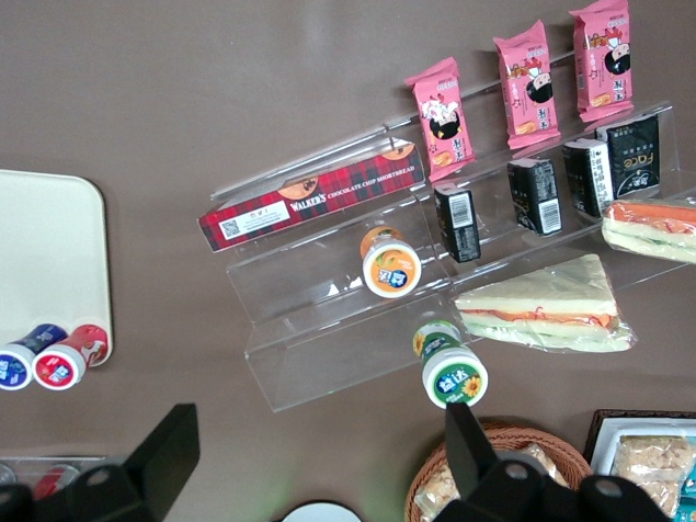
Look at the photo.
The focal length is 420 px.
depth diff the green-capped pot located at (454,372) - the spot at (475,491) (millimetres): 275
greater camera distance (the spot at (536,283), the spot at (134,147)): spot at (134,147)
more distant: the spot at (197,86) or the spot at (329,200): spot at (197,86)
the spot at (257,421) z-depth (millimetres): 642
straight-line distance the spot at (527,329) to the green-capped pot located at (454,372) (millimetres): 80
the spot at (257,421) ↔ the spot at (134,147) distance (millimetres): 423
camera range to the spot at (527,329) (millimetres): 380
